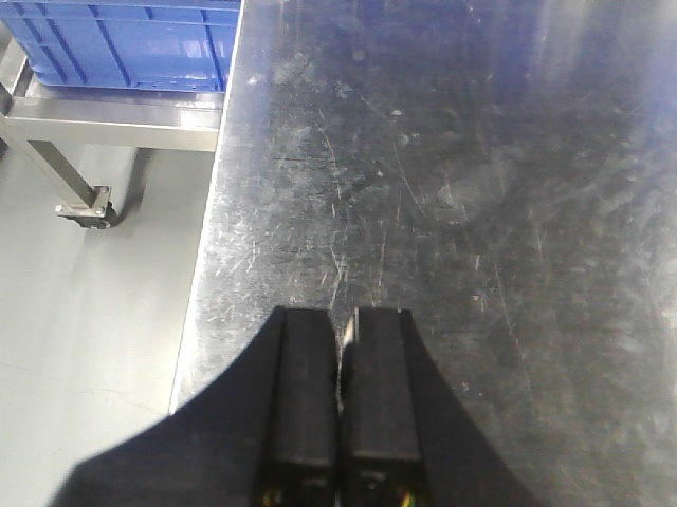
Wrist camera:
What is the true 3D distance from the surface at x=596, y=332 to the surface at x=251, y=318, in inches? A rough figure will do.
~6 inches
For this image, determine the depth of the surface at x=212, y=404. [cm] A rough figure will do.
~8 centimeters
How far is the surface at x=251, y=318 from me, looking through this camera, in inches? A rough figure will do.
~9 inches
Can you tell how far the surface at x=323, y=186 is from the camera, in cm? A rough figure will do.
~26 centimeters
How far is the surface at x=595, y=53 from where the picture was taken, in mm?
~305 millimeters
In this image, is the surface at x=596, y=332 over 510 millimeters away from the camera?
No
